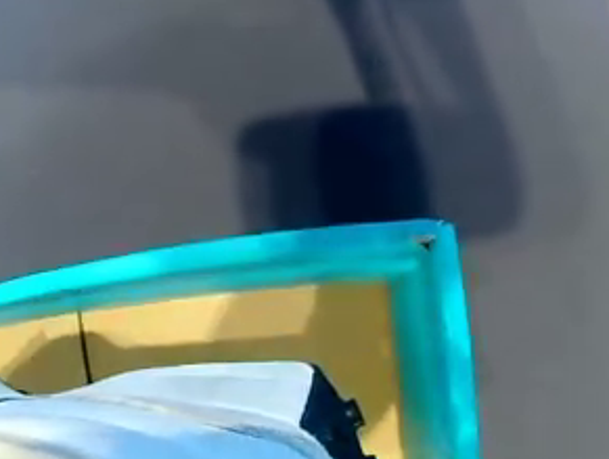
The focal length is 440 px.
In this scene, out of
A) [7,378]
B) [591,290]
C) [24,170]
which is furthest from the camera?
[24,170]

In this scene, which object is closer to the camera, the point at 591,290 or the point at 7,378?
the point at 591,290

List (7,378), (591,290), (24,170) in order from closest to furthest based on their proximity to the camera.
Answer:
1. (591,290)
2. (7,378)
3. (24,170)

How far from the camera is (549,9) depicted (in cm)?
29.6

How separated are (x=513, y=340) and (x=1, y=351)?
38.2cm

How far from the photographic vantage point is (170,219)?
0.290 metres

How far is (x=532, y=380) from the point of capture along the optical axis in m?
0.252

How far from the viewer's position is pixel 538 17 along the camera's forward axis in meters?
0.295

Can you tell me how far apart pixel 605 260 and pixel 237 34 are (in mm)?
311

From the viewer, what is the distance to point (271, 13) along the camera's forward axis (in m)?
0.310

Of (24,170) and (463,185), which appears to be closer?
(463,185)

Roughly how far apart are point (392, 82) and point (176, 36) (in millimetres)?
167

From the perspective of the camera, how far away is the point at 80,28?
32.7cm

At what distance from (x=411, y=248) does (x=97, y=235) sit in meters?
0.237

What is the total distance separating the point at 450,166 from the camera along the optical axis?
0.280 m

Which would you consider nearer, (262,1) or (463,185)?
(463,185)

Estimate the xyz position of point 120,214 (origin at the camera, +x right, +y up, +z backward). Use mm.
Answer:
(-129, 15, -294)

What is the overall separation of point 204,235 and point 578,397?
279 millimetres

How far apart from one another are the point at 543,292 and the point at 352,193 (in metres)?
0.142

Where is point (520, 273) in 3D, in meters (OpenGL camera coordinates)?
(0.140, -0.024, -0.264)

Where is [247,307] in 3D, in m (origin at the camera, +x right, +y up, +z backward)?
(-0.035, -0.047, -0.272)

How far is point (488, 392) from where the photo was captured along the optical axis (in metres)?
0.253

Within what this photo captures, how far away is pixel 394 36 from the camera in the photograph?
29.8cm
